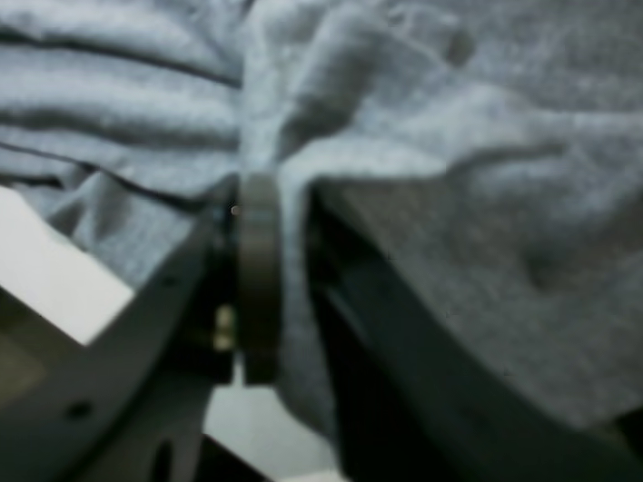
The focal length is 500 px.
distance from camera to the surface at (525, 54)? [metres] 0.178 metres.
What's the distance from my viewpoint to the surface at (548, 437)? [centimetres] 5.7 centimetres.
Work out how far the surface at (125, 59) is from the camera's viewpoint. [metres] 0.248 metres.
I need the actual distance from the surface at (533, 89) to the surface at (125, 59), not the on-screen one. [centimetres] 19.2 centimetres.
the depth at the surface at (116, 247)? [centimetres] 23.9 centimetres.
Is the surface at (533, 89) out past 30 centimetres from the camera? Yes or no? No.
